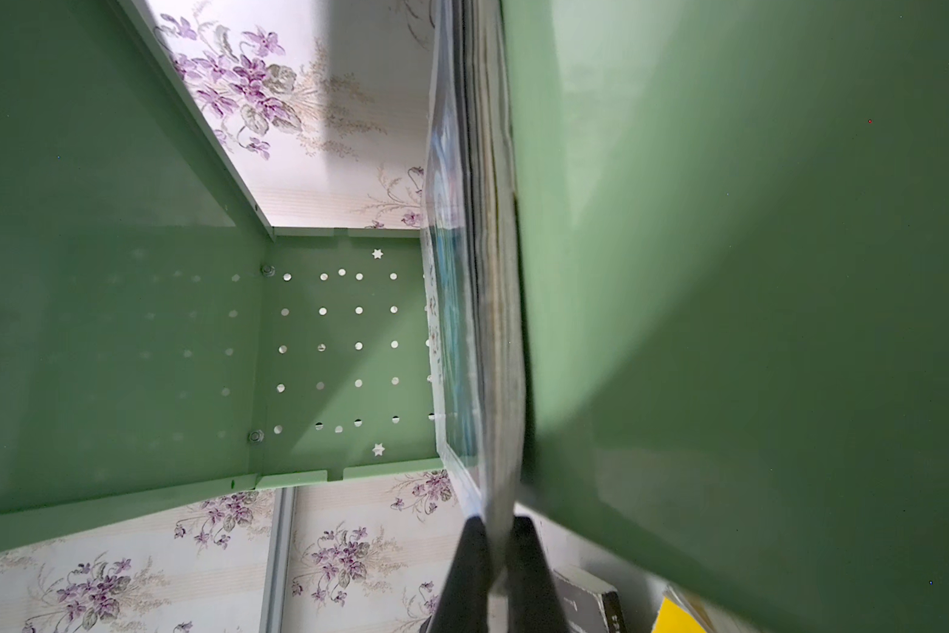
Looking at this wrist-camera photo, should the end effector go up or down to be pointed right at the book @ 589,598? Down
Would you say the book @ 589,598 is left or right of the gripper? Right
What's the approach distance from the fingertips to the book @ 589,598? Roughly 3.9 in
